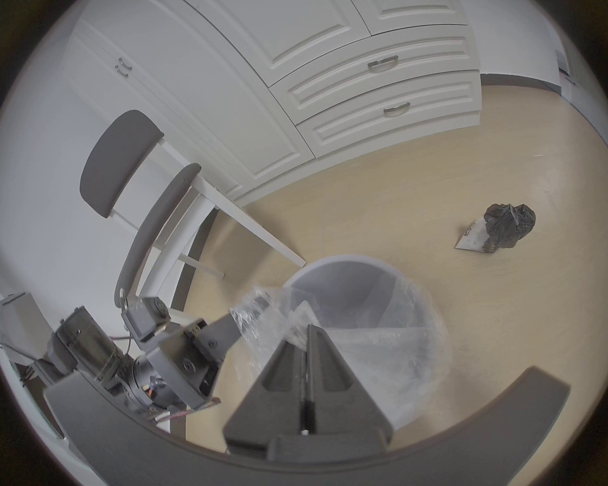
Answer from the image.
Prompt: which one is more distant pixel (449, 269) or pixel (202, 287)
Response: pixel (202, 287)

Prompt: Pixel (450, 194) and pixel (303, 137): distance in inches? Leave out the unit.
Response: 23.3

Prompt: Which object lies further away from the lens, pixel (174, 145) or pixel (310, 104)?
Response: pixel (174, 145)

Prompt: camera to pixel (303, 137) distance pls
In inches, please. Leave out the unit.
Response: 24.7

